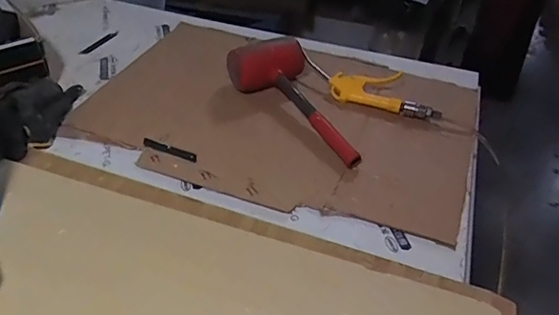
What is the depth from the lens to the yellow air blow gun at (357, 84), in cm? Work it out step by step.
Opposite edges: (300, 44), (441, 117)
Real span parallel to the image plane: about 28.8 cm
Apparent span = sqrt((441 - 300)^2 + (117 - 44)^2) = 159 px
Focal length: about 470 px
Distance = focal length * real span / apparent span = 470 * 28.8 / 159 = 85.1 cm
